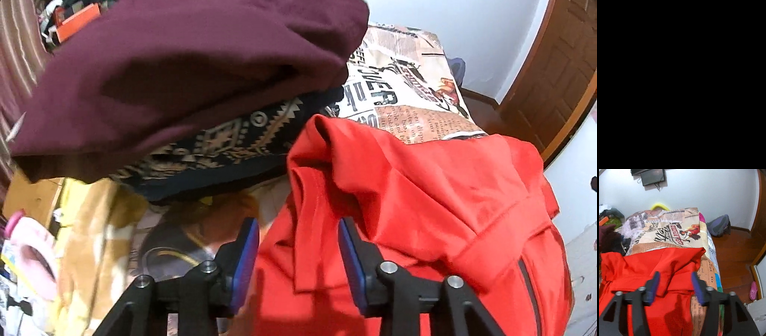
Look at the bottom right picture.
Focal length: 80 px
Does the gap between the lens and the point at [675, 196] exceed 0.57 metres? Yes
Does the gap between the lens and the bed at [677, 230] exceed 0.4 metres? Yes
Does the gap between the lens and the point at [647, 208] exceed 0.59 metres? Yes
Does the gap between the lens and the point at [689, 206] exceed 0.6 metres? Yes
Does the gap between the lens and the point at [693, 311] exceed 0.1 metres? Yes
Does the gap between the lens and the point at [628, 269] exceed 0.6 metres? No
